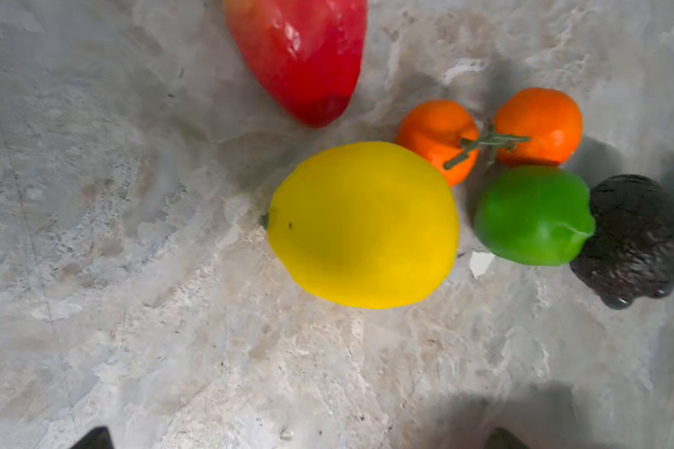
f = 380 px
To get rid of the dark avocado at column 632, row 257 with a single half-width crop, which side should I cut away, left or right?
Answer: Right
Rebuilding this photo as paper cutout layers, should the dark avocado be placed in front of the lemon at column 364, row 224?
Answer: No
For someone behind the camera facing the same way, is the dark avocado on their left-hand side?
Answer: No
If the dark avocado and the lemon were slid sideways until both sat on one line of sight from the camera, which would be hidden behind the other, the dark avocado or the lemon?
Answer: The dark avocado
